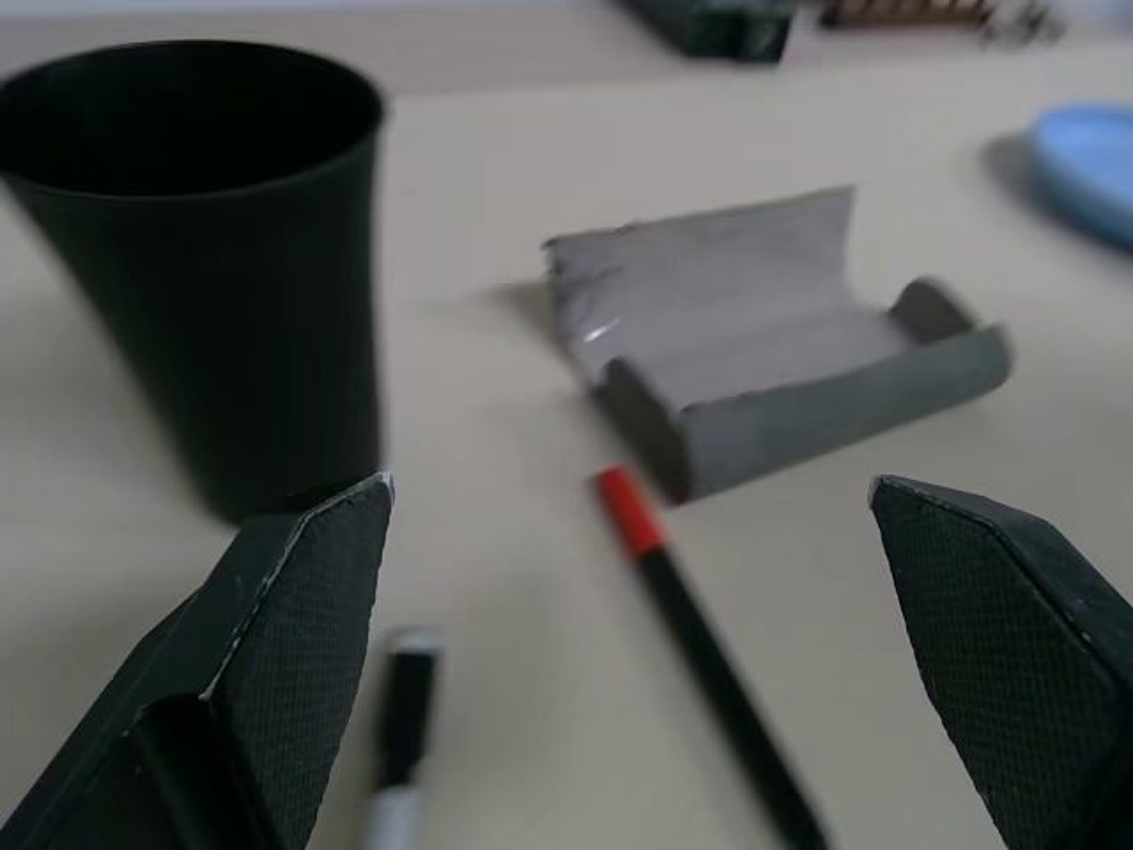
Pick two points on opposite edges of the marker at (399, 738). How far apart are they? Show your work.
Actual size ≈ 1.1 cm
Edge pixels: (377, 735), (424, 742)
Size in pixels = √((424 − 377)² + (742 − 735)²) = 48 px
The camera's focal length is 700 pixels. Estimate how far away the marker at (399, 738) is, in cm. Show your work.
Depth = focal length × actual size / size in pixels = 700 × 1.1 / 48 = 16.0 cm
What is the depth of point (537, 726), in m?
0.170
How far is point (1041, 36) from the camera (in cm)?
63.2
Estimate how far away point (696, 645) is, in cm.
18.6
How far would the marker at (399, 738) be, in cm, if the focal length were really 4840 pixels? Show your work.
Depth = focal length × actual size / size in pixels = 4840 × 1.1 / 48 = 110.9 cm
